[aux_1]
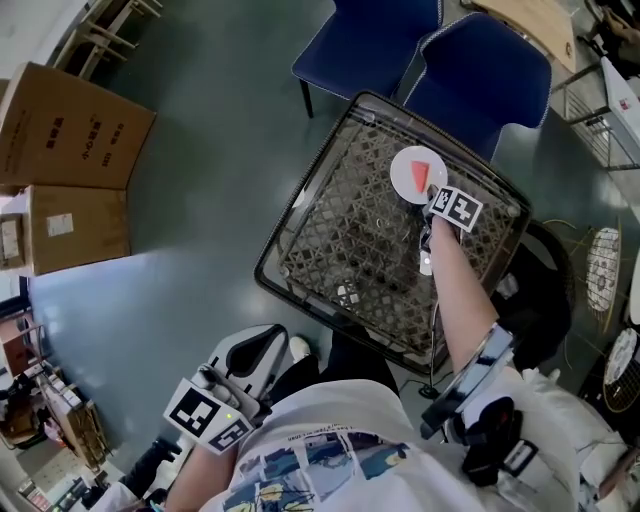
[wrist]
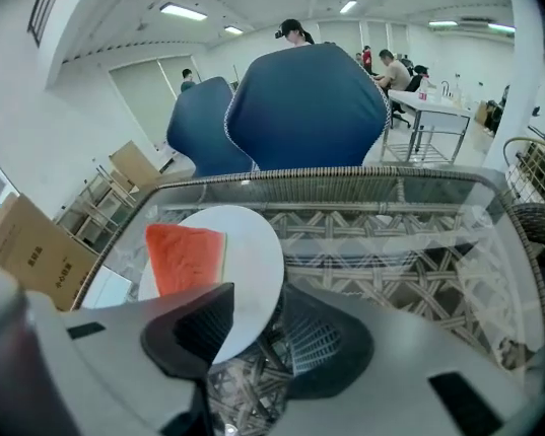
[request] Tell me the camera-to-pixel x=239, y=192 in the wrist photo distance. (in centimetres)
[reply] 20.5
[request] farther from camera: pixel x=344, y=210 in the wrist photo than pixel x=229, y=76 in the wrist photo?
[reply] no
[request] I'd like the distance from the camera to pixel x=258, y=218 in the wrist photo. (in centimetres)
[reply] 14.4
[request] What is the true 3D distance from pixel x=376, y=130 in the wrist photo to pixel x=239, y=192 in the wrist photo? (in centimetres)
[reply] 37.7
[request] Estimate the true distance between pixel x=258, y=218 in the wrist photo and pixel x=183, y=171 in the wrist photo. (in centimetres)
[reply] 260.8
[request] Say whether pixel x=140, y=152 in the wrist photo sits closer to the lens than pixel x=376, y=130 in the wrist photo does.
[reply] no
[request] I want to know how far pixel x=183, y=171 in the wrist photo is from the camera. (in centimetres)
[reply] 218.3
